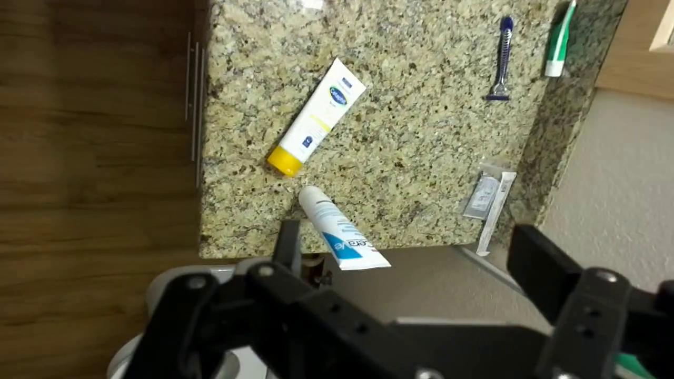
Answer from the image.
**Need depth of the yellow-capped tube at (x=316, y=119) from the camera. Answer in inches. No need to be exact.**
20 in

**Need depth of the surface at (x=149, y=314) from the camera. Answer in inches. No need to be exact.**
56 in

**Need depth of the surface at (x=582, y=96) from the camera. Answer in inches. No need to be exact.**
24 in

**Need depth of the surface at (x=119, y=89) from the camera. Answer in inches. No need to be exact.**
46 in

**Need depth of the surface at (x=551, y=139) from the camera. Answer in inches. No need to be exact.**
26 in

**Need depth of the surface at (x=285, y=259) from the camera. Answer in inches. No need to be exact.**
5 in

